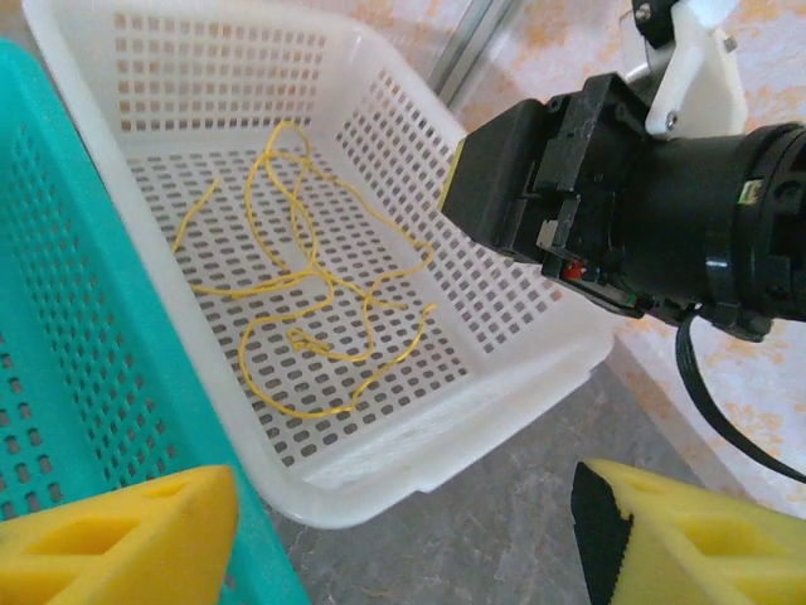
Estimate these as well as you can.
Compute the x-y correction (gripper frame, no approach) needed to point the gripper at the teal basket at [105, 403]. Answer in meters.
Left 0.137 metres, down 0.068 metres.
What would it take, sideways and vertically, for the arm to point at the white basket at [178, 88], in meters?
Left 0.168 metres, up 0.057 metres.
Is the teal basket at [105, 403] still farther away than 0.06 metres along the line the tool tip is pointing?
Yep.
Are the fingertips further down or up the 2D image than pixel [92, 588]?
Up.
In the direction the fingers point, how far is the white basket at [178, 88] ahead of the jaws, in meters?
Around 0.325 metres.
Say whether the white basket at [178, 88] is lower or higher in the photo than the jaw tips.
Higher.
